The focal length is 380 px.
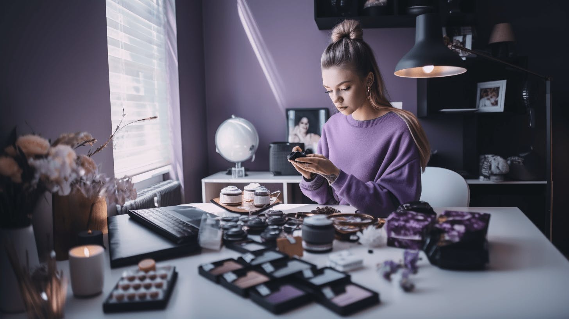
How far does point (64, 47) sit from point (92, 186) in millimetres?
682

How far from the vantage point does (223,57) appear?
3.29 metres

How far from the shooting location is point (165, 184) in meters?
2.56

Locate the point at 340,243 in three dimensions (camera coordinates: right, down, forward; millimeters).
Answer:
(163, 246, 1106)

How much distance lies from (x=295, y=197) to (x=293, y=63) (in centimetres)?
115

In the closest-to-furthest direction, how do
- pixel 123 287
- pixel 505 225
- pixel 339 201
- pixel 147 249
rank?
1. pixel 123 287
2. pixel 147 249
3. pixel 505 225
4. pixel 339 201

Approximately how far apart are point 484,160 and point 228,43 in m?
2.27

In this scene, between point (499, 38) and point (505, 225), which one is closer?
point (505, 225)

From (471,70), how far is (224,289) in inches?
114

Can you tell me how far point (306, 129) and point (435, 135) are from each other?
1.07 metres

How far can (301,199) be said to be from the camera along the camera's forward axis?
3006 millimetres

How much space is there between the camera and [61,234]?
3.52 ft

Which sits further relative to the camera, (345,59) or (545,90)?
(545,90)

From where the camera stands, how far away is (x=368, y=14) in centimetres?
285

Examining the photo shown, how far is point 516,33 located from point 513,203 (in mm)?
1365

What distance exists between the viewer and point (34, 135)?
3.09 feet

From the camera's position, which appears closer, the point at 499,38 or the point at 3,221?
the point at 3,221

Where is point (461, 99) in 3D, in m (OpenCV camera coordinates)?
(1.43, -0.48, 3.06)

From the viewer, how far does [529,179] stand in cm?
269

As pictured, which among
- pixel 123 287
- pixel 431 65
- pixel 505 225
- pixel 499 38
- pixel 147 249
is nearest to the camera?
pixel 123 287

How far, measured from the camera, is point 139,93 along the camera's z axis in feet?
7.55

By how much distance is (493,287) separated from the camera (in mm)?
808

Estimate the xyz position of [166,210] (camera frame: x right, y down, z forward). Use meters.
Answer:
(-0.43, 0.19, 1.36)
